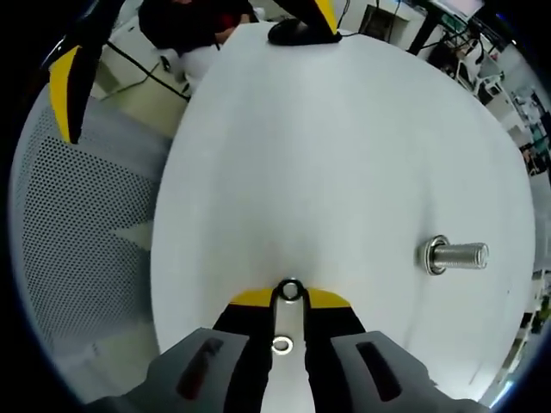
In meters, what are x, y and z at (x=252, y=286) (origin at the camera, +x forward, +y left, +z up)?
(0.121, 0.021, -0.054)

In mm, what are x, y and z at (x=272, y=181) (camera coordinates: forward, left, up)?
(135, 7, 22)

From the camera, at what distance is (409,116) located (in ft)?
0.495

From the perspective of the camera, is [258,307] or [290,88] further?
[290,88]

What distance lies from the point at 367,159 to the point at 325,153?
0.037 metres

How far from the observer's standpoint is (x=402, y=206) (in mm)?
132

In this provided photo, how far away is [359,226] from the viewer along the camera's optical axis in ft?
0.421

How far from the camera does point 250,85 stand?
0.155 meters

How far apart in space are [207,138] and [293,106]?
0.082 meters

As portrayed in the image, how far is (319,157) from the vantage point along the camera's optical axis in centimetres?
13.9

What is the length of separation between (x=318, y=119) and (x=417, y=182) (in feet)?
0.362

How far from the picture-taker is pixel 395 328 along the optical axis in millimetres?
112

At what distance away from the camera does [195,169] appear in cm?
13.7

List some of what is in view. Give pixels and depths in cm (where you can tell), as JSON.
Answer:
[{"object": "washer", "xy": [290, 291], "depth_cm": 12.0}, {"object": "large upright bolt", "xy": [453, 255]}]

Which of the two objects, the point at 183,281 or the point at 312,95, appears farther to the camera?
the point at 312,95

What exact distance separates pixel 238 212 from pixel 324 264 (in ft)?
0.238

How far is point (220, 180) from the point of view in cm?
13.5

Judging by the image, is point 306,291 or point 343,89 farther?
point 343,89
